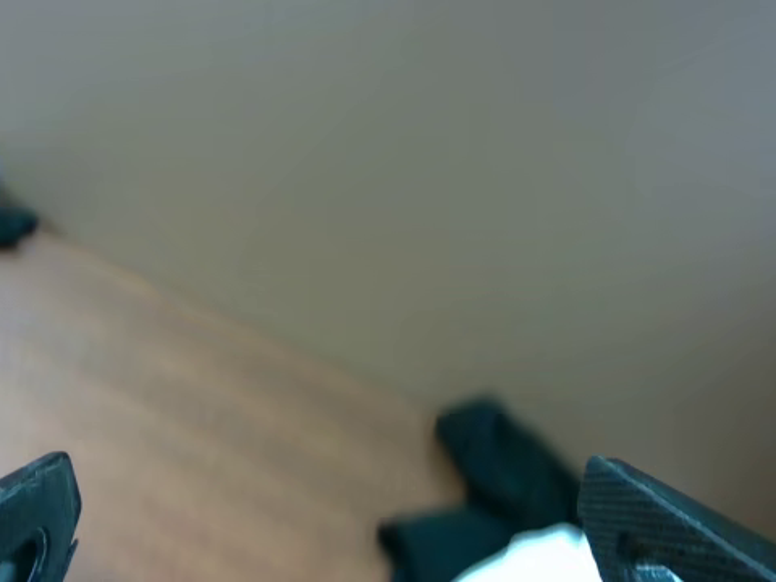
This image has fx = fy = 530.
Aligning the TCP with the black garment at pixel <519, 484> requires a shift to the right.
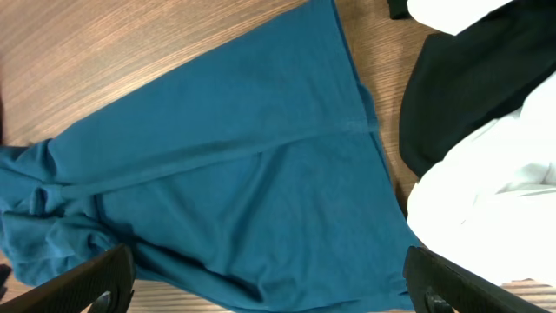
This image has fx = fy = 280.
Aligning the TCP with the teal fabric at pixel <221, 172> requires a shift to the left.
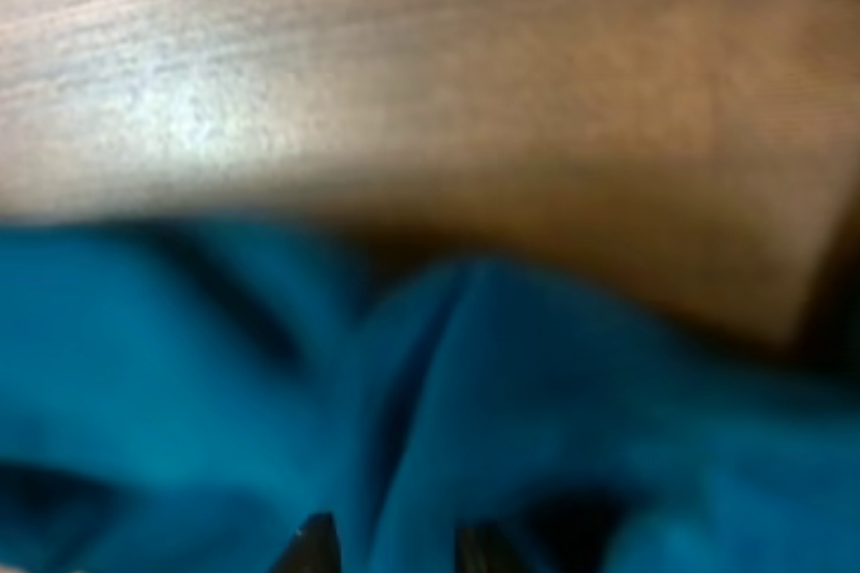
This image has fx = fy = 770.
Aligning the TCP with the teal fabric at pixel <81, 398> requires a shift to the left.
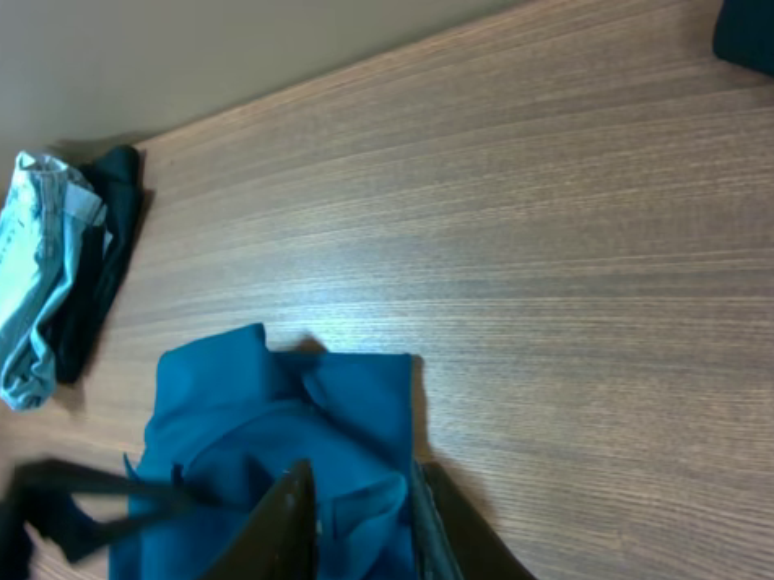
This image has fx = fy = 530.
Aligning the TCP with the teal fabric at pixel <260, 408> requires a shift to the left.
